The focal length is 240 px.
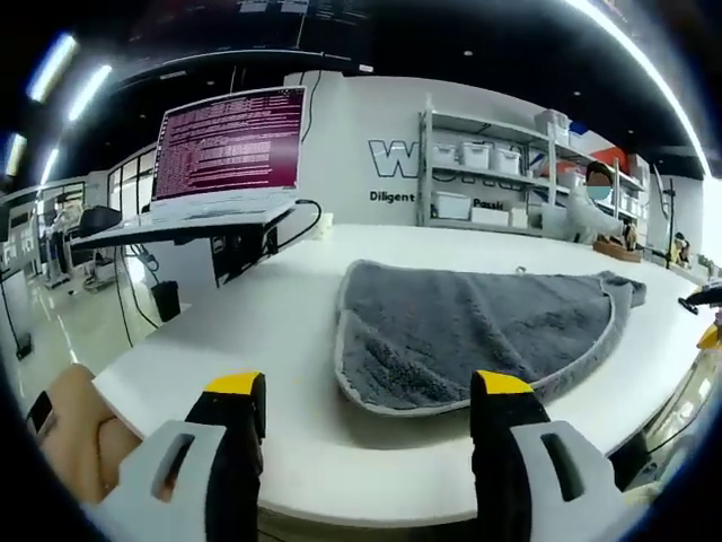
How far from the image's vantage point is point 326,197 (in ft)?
8.760

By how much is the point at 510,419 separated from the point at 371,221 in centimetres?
278.5

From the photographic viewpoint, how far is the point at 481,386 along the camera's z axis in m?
0.092

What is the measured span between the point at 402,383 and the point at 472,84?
135.32 inches

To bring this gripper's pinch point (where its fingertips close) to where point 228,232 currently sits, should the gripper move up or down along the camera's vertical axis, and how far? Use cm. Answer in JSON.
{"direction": "up", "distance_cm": 8.5}

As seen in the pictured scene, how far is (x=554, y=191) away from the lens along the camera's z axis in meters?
1.912

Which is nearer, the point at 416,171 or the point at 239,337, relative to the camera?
the point at 239,337

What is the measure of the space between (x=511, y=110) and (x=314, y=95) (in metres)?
2.559

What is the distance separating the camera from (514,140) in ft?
7.397

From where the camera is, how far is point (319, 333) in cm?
23.7

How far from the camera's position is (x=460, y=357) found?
0.597ft

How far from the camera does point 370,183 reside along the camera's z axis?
2.642m

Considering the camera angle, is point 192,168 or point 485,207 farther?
point 485,207

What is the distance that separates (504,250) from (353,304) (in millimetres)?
622

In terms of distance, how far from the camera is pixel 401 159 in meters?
2.553

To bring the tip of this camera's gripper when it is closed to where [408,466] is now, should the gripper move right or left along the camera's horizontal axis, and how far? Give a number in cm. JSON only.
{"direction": "right", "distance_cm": 2.6}

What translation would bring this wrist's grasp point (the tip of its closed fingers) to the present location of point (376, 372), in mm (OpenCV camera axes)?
(10, 19, 30)

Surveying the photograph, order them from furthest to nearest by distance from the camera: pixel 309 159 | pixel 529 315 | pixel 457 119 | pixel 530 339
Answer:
1. pixel 309 159
2. pixel 457 119
3. pixel 529 315
4. pixel 530 339

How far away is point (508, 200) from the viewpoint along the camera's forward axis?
2568mm

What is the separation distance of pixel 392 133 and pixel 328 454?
9.635 feet

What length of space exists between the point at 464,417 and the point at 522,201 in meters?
3.293

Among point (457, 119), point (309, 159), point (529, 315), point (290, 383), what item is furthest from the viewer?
point (309, 159)

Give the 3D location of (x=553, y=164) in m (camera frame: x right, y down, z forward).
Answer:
(2.065, -1.171, 1.831)

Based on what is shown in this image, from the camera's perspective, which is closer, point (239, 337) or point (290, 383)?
point (290, 383)

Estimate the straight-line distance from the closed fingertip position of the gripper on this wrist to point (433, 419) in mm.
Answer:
67

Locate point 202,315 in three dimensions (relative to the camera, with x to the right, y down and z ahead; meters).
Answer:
(-0.208, 0.057, 0.250)

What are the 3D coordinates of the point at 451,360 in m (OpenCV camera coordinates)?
(0.071, 0.074, 0.178)
